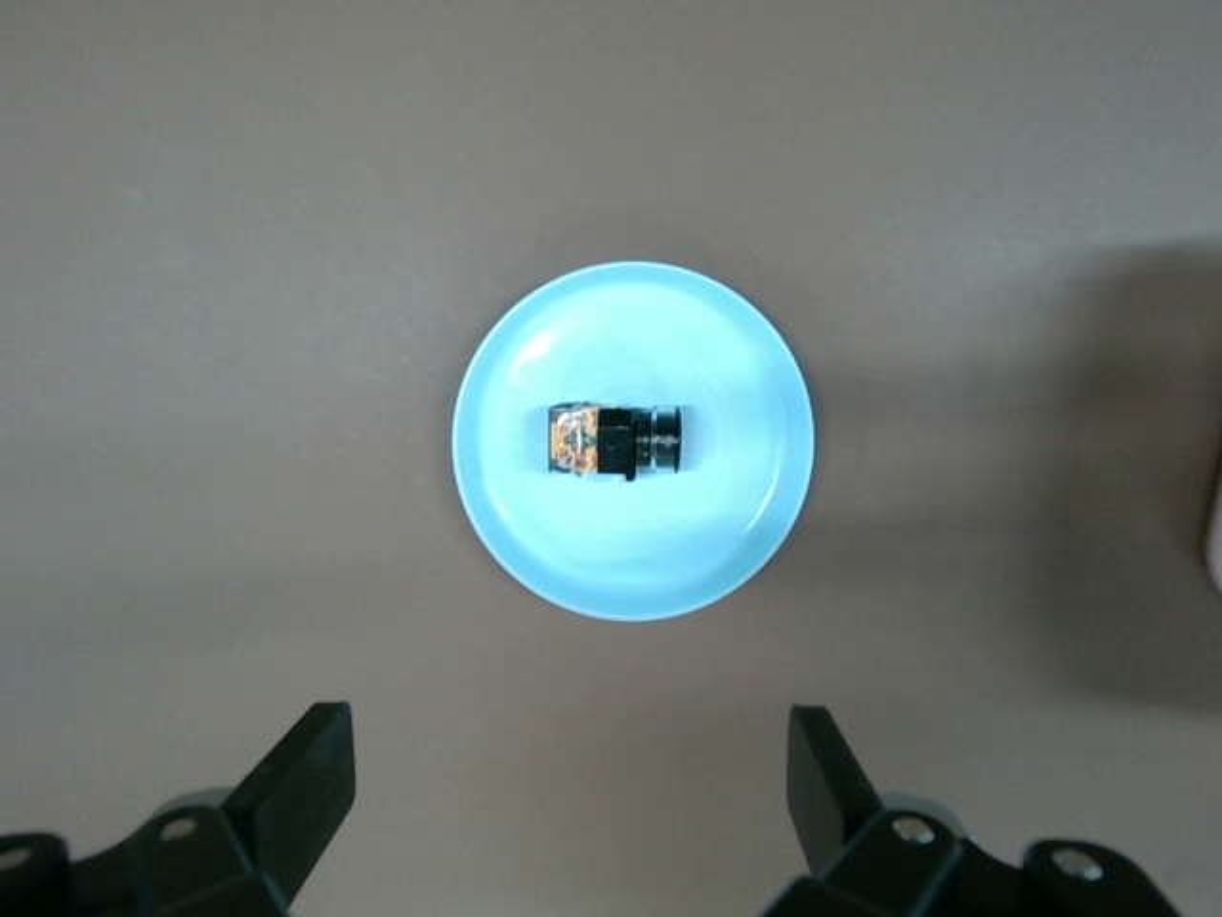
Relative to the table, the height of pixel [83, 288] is 0 cm.
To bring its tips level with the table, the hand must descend 24 cm.
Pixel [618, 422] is 3 cm above the table.
